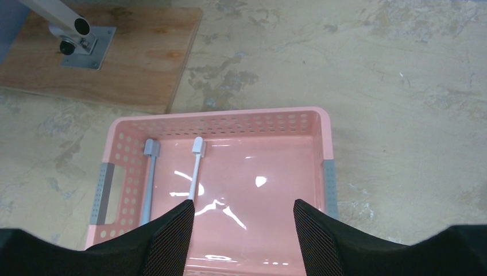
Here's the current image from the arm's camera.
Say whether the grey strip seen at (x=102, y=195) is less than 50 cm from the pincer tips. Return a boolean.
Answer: true
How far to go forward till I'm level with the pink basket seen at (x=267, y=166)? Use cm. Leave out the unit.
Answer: 16.4
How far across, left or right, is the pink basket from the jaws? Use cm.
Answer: right: 3.4
